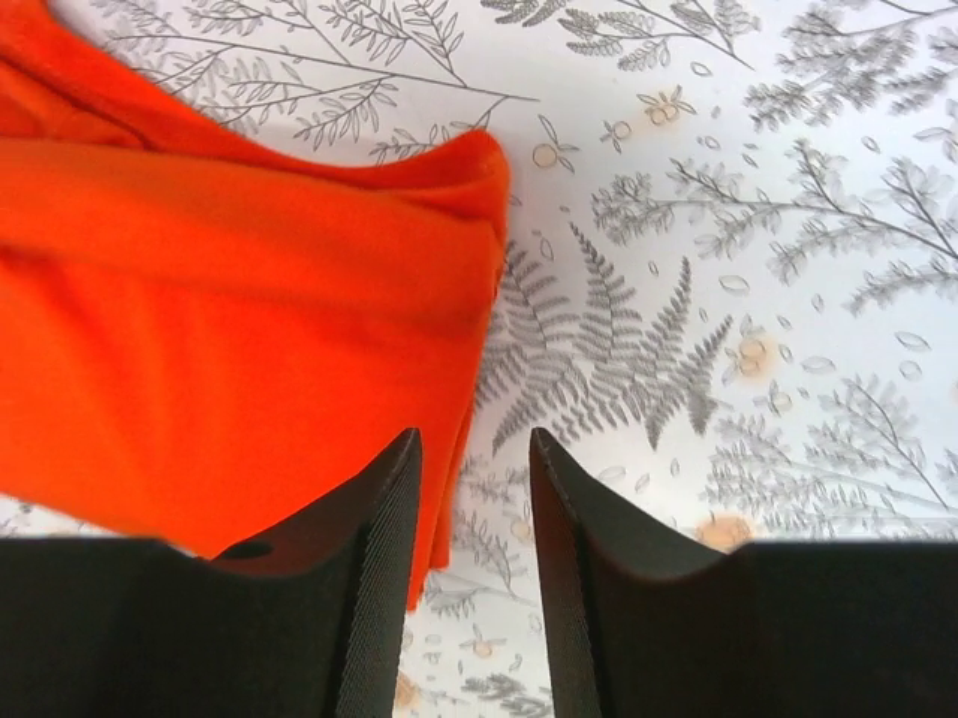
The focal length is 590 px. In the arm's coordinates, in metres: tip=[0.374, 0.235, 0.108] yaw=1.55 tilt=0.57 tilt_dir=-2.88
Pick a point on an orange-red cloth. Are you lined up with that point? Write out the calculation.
Orange-red cloth: at (231, 314)
Going straight down, the gripper lands at: (518, 341)
Error right in the image ≈ -0.101 m
Error up in the image ≈ 0.015 m
Image right, in the arm's axes = (cos(yaw), sin(yaw)) = (cos(1.55), sin(1.55)) = (0.021, 1.000)
Image up, in the arm's axes = (-sin(yaw), cos(yaw)) = (-1.000, 0.021)
Move = error right * image right + error up * image up = -0.101 * (0.021, 1.000) + 0.015 * (-1.000, 0.021) = (-0.017, -0.101) m
New position = tip + move = (0.374, 0.235) + (-0.017, -0.101) = (0.357, 0.134) m
Length of the move = sqrt((-0.017)^2 + (-0.101)^2) = 0.102 m
Lined up (within 0.02 m)? 0.102 >= 0.02, so no
